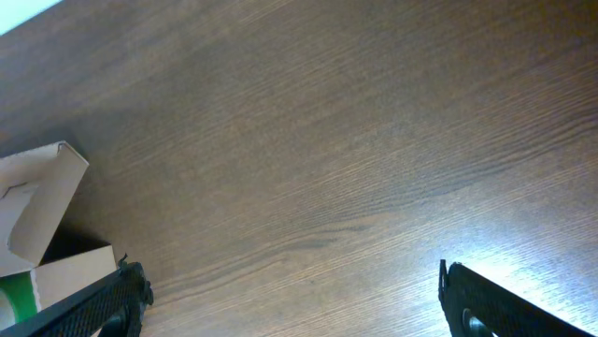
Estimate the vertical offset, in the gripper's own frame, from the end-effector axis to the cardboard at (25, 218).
down 9.1 cm
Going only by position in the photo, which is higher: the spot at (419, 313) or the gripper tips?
the gripper tips
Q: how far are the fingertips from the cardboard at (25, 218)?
31.8 cm
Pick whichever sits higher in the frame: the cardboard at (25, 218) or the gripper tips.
the cardboard at (25, 218)
